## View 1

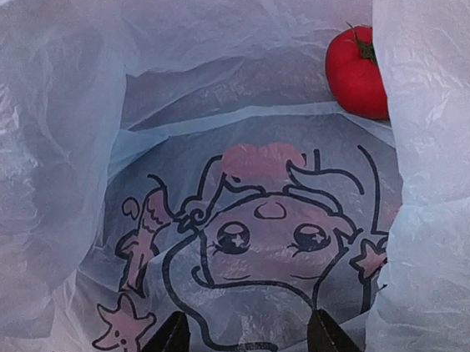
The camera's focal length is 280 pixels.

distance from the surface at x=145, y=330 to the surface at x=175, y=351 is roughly 3.4 inches
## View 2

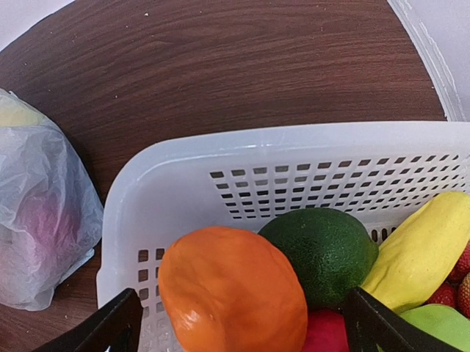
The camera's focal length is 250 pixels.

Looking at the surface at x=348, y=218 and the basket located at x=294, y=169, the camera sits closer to the basket located at x=294, y=169.
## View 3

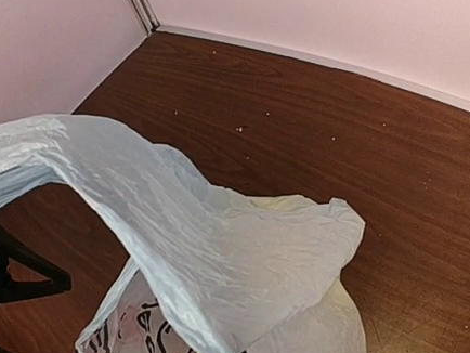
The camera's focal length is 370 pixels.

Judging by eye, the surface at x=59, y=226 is 20.9 inches from the camera.
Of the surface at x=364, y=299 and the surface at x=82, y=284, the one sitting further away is the surface at x=82, y=284.
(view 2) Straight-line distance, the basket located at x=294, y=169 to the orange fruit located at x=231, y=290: 2.4 inches.
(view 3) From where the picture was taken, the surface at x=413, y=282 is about 14.3 inches away.
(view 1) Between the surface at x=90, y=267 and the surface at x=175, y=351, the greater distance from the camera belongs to the surface at x=90, y=267.
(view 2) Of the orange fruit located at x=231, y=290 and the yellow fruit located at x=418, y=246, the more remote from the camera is the yellow fruit.
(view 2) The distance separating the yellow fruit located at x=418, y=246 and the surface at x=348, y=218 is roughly 2.0 inches.
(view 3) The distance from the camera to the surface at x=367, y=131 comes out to 19.3 inches.
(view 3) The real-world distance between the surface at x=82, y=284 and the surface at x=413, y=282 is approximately 16.6 inches.
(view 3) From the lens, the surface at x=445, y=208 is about 15.7 inches away.
